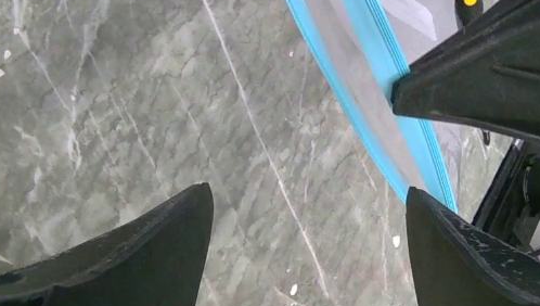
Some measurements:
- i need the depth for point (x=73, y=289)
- 0.074 meters.
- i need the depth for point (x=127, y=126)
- 0.287 meters.
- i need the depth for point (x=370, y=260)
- 0.379 meters.
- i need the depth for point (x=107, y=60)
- 0.282 meters.
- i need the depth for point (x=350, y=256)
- 0.370 meters.
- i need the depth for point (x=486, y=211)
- 0.456 meters.
